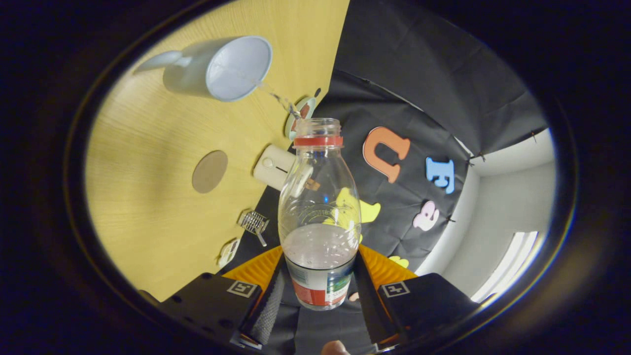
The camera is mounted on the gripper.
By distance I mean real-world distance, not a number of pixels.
Between the point at x=319, y=76 and the point at x=333, y=108, what's the distance? Roughly is fine. Write numbers in words. thirty-three centimetres
Find the depth of the round brown coaster at x=210, y=171. Roughly is fine. Write numbers in words. twenty-seven centimetres
From the camera, how far is the point at x=388, y=88? Roughly is fine. Write numbers in words. eighty-three centimetres
the depth at the point at x=249, y=119? Roughly is fine. Write numbers in words. thirty-two centimetres
